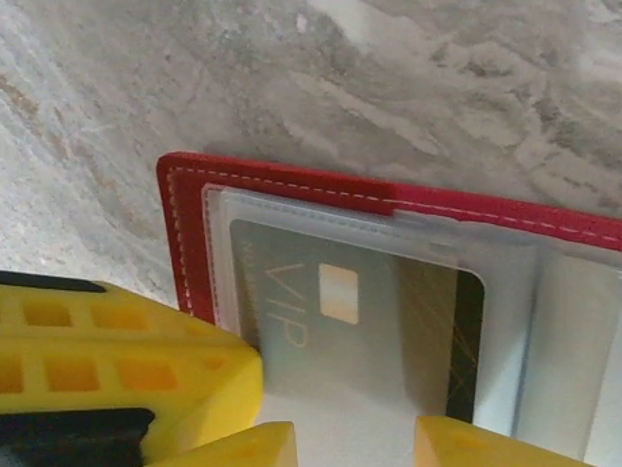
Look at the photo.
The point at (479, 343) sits 0.082 m from the camera.
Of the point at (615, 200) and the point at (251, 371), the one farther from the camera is the point at (251, 371).
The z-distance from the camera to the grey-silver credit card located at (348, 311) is 0.097 m.
